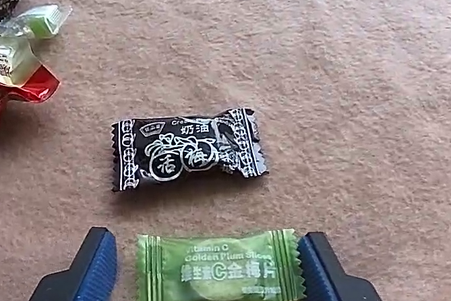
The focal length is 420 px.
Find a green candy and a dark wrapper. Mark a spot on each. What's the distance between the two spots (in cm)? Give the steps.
Green candy: pixel (178, 272), depth ≈ 11.3 cm
Dark wrapper: pixel (152, 150), depth ≈ 13.6 cm
Gap in the image plane ≈ 3.5 cm
Depth gap = 13.6 - 11.3 = 2.3 cm
Straight-line distance = √(gap in the image plane² + depth gap²) = √(3.5² + 2.3²) = 4.2 cm
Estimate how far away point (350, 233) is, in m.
0.122
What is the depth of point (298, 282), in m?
0.109
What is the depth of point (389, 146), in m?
0.140
